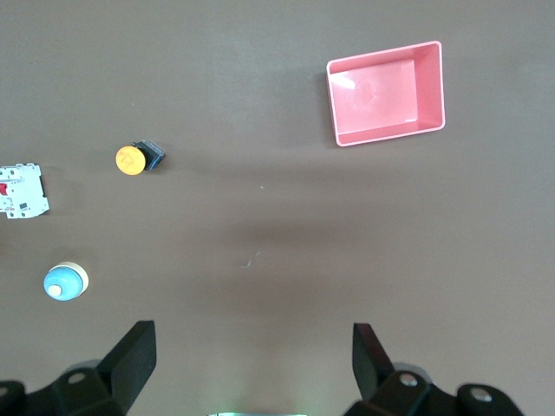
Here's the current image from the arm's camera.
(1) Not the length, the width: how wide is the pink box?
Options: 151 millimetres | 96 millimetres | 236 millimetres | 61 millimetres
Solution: 151 millimetres
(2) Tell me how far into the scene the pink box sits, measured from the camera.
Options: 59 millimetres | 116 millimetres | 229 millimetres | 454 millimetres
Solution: 454 millimetres
